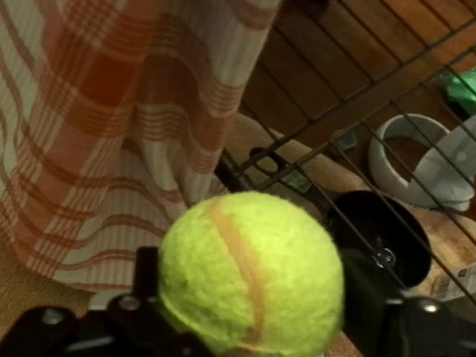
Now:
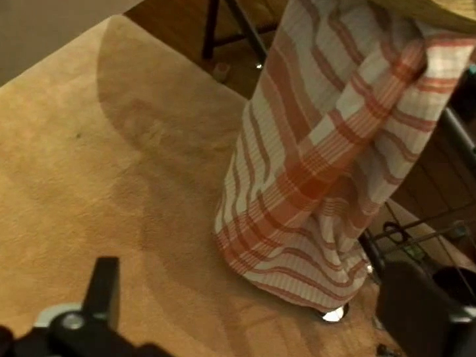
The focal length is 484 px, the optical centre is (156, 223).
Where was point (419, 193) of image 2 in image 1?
[283, 104]
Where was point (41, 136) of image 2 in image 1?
out of view
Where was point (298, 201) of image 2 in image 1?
[88, 118]
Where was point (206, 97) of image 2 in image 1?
out of view
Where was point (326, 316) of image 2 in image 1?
hidden
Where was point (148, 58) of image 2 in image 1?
out of view
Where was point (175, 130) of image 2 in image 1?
out of view
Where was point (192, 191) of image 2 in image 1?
out of view
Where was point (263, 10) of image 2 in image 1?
out of view
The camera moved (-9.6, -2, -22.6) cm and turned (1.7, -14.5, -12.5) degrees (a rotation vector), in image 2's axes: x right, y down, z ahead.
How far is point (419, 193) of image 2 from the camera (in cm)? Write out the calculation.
Same point in image 1: (283, 104)
Lens distortion: small
Without the rotation = (283, 104) rotated by (-1.7, 14.5, 12.5) degrees = (449, 154)
Shift in y = 154 - 193 = -39 px
Pixels from centre = 154 - 223 = -69 px
Depth = (focal length * move down - pixels from centre * move ahead) / shift = (484 * (-2) - (-69) * (-22.6)) / (-39) = (-968 - 1559.4) / (-39) = -2527.4 / (-39) = 64.8 cm
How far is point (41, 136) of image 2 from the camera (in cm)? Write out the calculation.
Same point in image 1: out of view, so can't triangulate
Depth: about 70.1 cm
